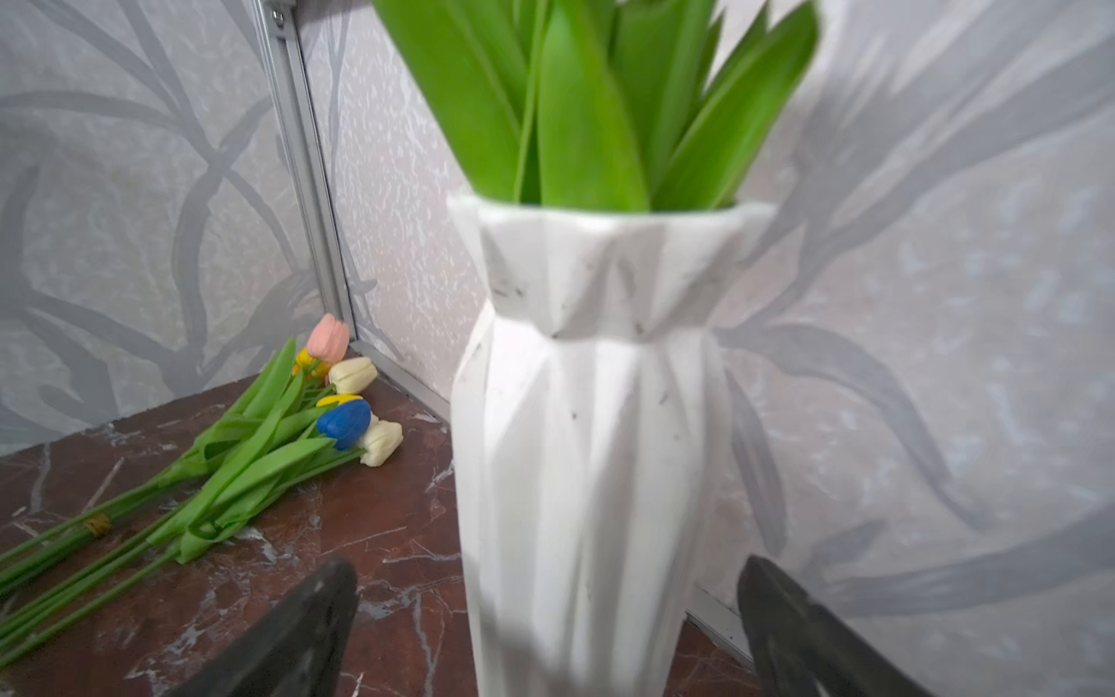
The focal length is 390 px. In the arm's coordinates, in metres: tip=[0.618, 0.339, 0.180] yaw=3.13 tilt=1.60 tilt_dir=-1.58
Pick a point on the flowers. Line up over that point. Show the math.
Flowers: pixel (272, 434)
Going straight down, the gripper lands at: (538, 575)
Offset right in the image ≈ -0.215 m
Offset up in the image ≈ 0.203 m
Image right, in the arm's axes = (cos(yaw), sin(yaw)) = (cos(3.13), sin(3.13)) = (-1.000, 0.012)
Image up, in the arm's axes = (-sin(yaw), cos(yaw)) = (-0.012, -1.000)
Move = offset right · image right + offset up · image up = -0.215 · (-1.000, 0.012) + 0.203 · (-0.012, -1.000) = (0.213, -0.206) m
Goal = tip + move = (0.618, 0.339) + (0.213, -0.206) = (0.831, 0.133) m
Distance to move = √(0.213² + (-0.206)²) = 0.296 m
Already lined up (within 0.02 m)? 0.296 ≥ 0.02, so no
